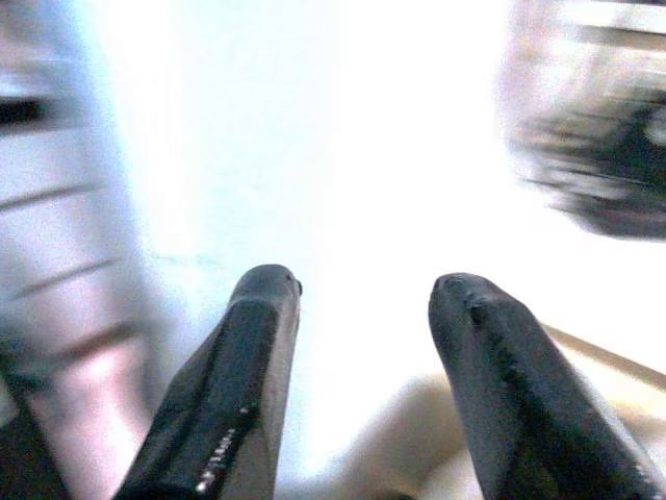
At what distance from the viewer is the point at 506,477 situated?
0.218 ft

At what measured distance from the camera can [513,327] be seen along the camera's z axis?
69mm

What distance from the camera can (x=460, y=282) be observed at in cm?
9.1

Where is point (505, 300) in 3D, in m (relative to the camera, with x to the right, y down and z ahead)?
(0.032, 0.010, 0.079)

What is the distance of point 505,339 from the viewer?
67mm

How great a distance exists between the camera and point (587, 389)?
6.1cm

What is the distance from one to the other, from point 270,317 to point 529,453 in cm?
4.5

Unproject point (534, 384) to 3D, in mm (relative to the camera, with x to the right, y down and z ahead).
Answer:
(29, 20, 61)

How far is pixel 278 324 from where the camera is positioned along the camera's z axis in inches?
2.89

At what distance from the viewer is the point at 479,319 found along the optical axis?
0.244 ft

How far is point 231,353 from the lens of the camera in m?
0.06

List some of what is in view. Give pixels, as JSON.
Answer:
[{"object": "bright white panel", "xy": [344, 134]}]
